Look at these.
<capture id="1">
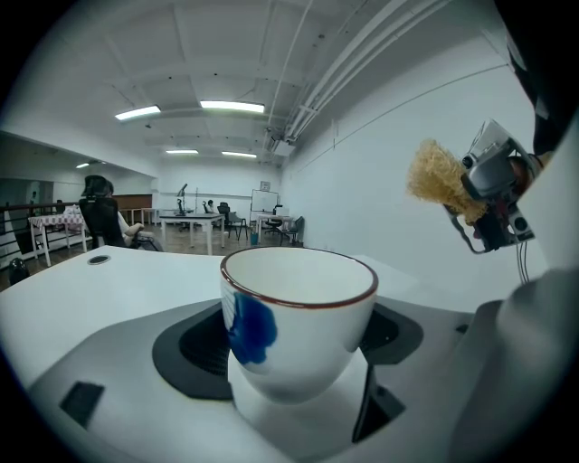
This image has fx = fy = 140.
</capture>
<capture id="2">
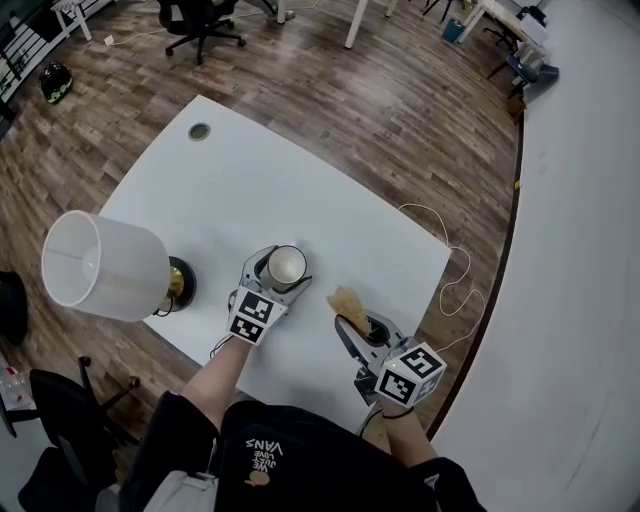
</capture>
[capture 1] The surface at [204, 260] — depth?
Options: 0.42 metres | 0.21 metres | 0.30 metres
0.30 metres
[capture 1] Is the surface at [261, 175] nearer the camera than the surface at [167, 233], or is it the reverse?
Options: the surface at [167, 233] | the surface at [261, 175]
the surface at [167, 233]
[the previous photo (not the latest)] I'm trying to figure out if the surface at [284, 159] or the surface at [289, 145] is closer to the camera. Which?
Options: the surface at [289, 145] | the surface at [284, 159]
the surface at [289, 145]
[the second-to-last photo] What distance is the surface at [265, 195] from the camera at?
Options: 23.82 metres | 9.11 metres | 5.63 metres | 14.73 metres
5.63 metres
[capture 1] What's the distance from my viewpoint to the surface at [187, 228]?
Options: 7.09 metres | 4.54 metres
4.54 metres
